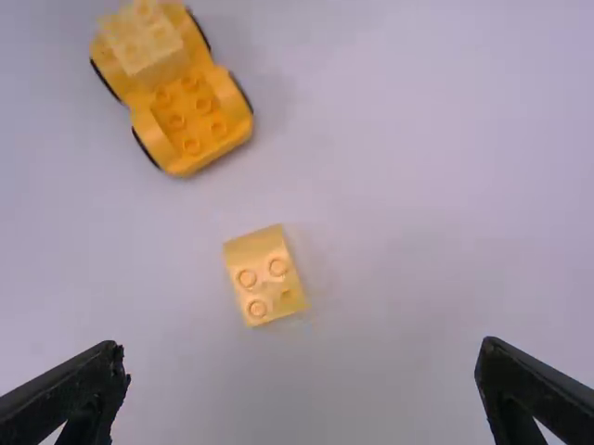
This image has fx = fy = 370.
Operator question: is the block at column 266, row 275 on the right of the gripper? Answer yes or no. No.
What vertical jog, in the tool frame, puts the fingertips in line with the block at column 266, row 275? 22 mm down.
